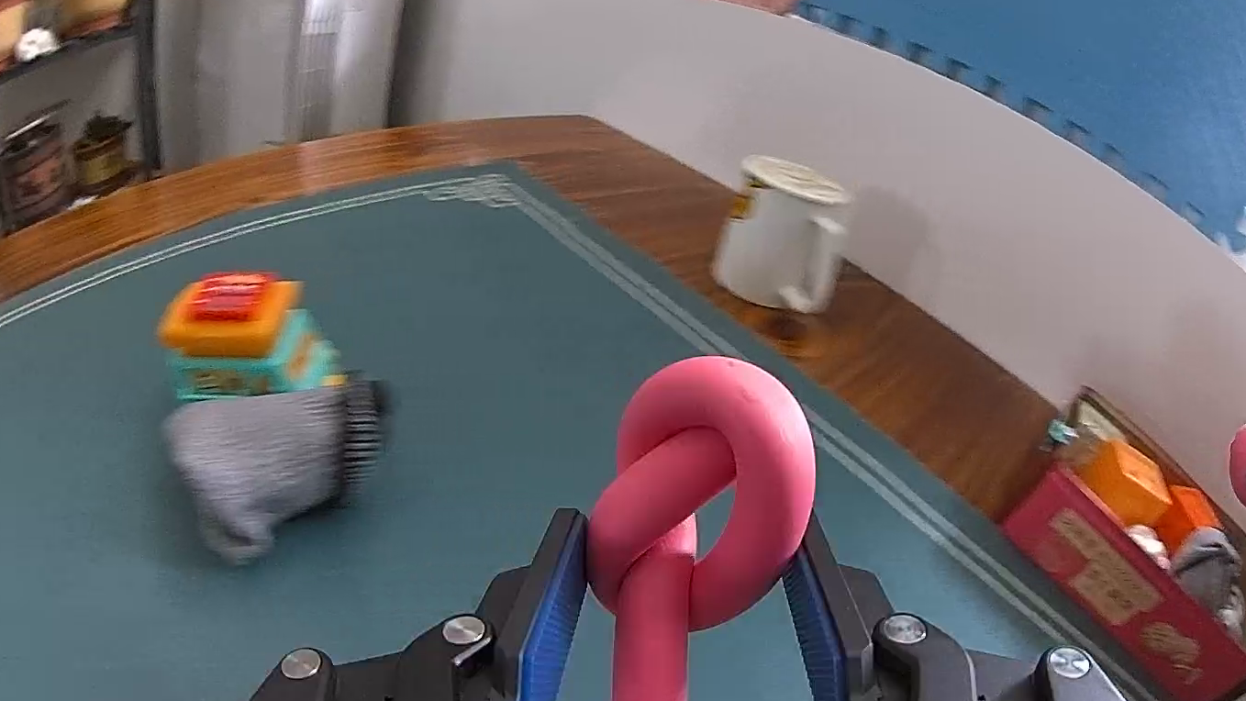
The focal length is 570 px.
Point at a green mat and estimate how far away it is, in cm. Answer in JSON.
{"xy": [457, 372], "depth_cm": 28.8}
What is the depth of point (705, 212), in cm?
56.8
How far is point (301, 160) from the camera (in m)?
0.462
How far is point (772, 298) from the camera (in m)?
0.436
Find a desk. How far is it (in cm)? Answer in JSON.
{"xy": [906, 363], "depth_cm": 42.9}
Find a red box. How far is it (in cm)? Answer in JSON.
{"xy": [1127, 584], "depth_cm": 23.9}
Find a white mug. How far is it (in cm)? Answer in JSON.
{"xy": [783, 244], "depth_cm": 40.8}
